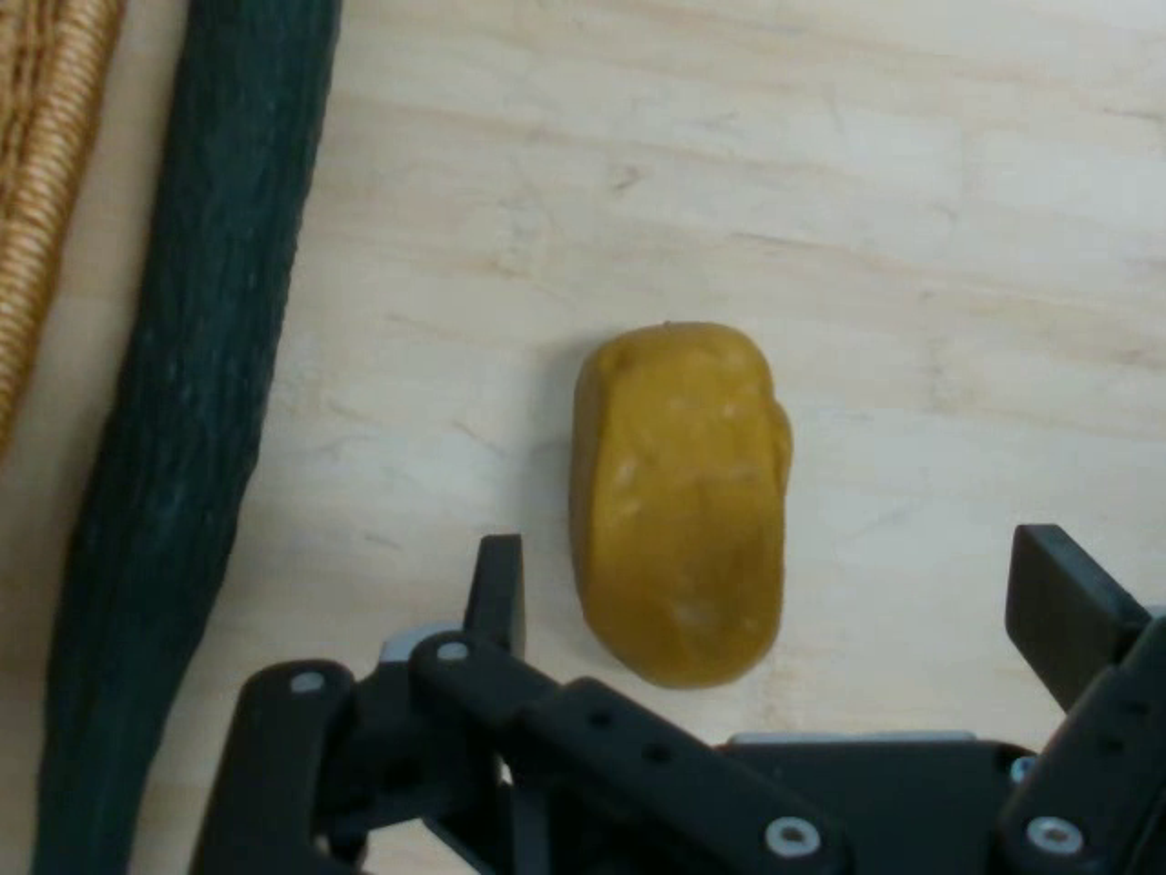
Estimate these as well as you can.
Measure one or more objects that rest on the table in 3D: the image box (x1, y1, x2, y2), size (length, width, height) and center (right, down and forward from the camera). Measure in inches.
1. yellow potato: [570, 323, 793, 687]; [3.5, 2.0, 1.9]; [0.8, 0.7, 11.2] in

